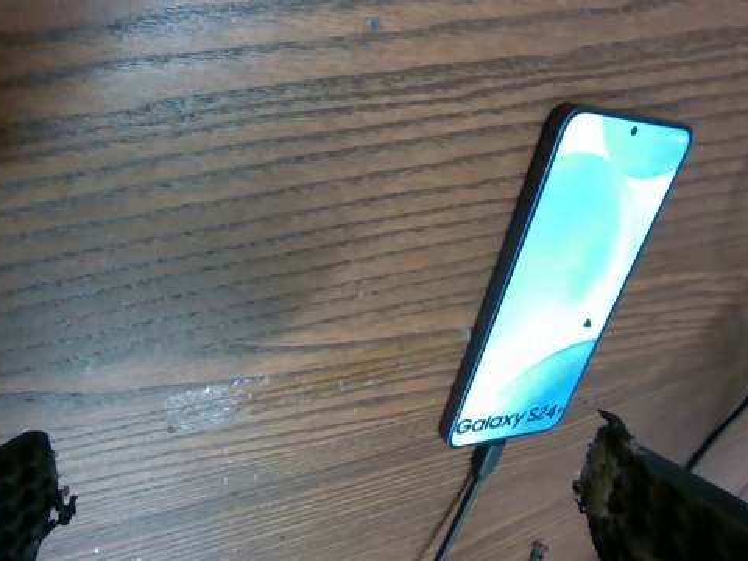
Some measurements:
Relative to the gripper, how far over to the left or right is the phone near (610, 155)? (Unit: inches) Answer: right by 4.6
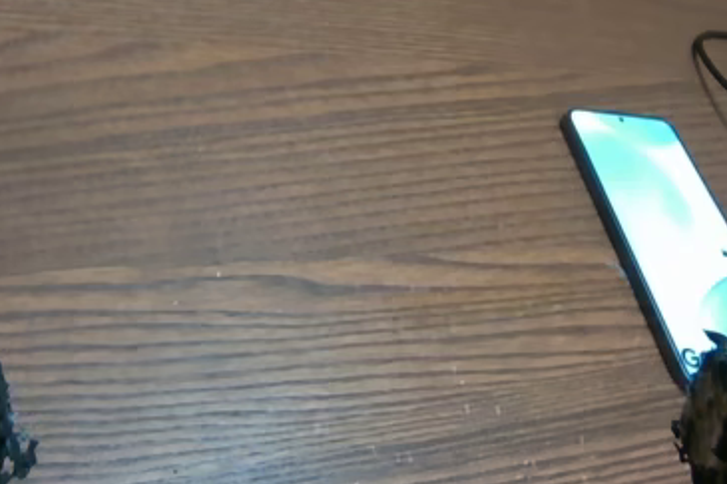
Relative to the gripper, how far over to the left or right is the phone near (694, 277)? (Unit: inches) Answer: right by 6.9
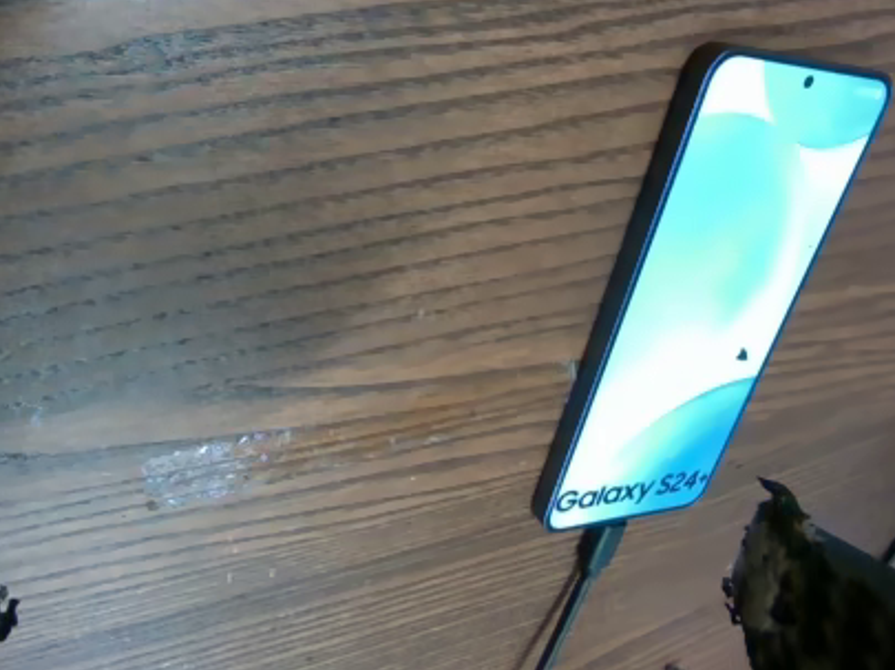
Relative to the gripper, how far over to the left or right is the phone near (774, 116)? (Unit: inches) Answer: right by 4.6
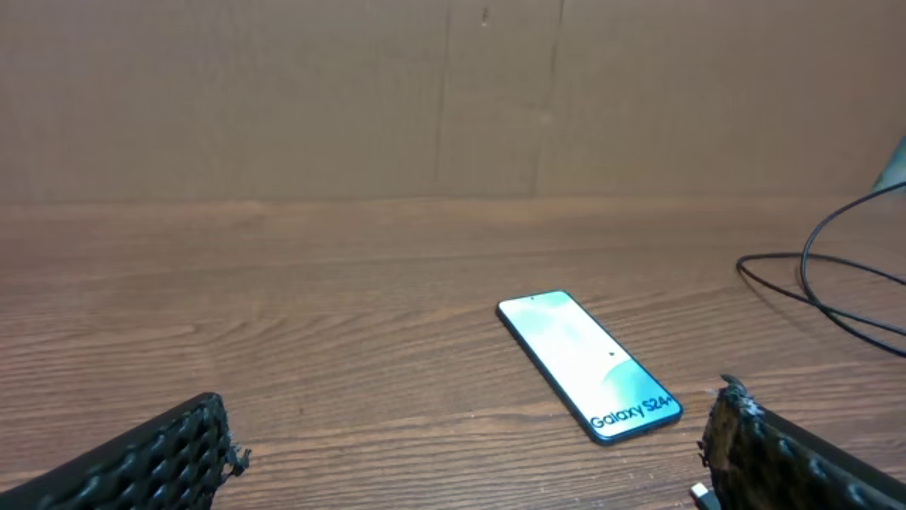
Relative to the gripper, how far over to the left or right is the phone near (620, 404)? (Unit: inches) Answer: right by 4.6
